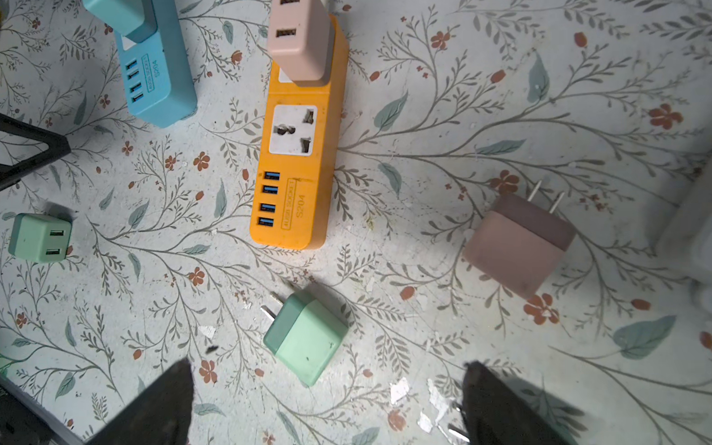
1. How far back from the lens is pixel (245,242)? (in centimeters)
24.6 cm.
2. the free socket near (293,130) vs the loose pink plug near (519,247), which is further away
The free socket.
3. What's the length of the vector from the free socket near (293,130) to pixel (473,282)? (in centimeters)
15.7 cm.
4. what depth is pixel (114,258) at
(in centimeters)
27.5 cm.
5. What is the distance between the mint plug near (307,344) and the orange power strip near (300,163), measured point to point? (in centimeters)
11.5 cm.
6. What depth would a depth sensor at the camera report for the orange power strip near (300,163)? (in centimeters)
20.6 cm.
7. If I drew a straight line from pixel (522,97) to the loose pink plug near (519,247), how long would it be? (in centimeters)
9.6 cm.
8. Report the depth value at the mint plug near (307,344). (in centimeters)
20.3 cm.
